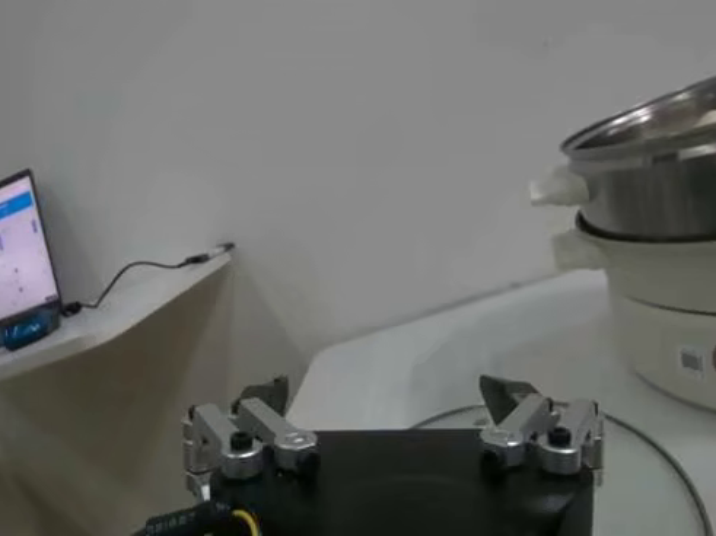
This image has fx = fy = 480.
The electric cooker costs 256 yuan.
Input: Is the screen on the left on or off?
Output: On
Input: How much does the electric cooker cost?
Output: The electric cooker costs 256 yuan.
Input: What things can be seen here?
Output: Gripper, cooker, screen, cables, shelf, table, wall
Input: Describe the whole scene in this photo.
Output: A two-fingered robot gripper points toward a white table against a plain pale wall. A cream-coloured electric cooker with a metal pot section and a glass lid stands on the right. On the left, part of a screen and a black cable rest on a white shelf.
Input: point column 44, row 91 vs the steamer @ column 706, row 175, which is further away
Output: point column 44, row 91
